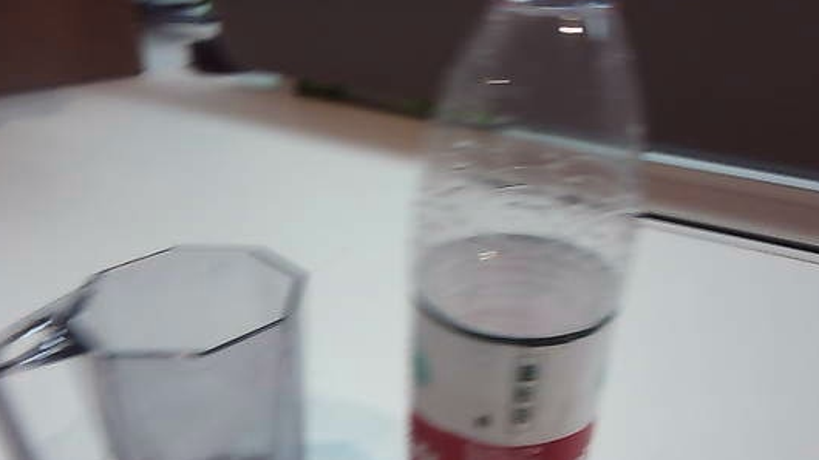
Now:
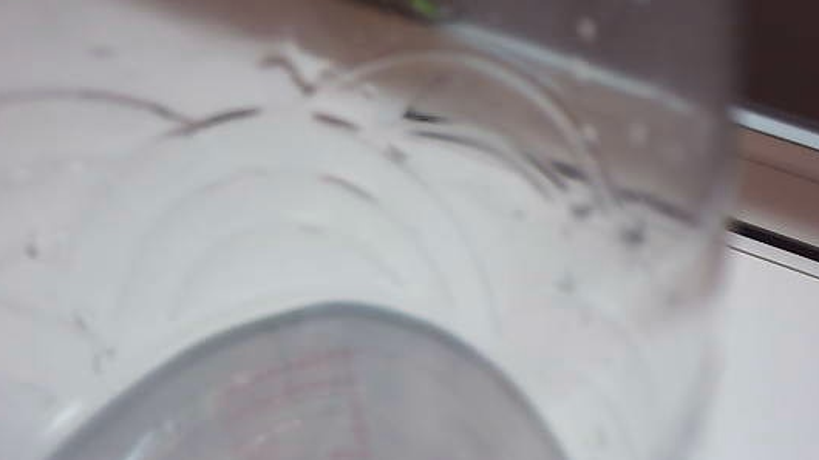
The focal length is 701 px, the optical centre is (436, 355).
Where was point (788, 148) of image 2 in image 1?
[766, 190]
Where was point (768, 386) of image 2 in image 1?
[738, 315]
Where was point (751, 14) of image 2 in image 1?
[718, 94]
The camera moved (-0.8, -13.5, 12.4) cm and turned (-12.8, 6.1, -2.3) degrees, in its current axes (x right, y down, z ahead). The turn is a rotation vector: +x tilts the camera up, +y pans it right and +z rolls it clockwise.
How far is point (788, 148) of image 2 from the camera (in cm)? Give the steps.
In image 1: (766, 190)
Lens distortion: small
With the camera's turn undone = (766, 190) rotated by (12.8, -6.1, 2.3) degrees = (710, 37)
Shift in y = 37 - 148 = -111 px
Pixels from centre = 37 - 355 = -318 px
Depth = (focal length * move down - pixels from centre * move ahead) / shift = (701 * (-13.5) - (-318) * 12.4) / (-111) = (-9463.5 - (-3943.2)) / (-111) = -5520.3 / (-111) = 49.7 cm
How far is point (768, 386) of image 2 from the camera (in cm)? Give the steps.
In image 1: (738, 315)
Lens distortion: small
With the camera's turn undone = (738, 315) rotated by (12.8, -6.1, 2.3) degrees = (666, 169)
Shift in y = 169 - 386 = -217 px
Pixels from centre = 169 - 355 = -186 px
Depth = (focal length * move down - pixels from centre * move ahead) / shift = (701 * (-13.5) - (-186) * 12.4) / (-217) = (-9463.5 - (-2306.4)) / (-217) = -7157.1 / (-217) = 33.0 cm
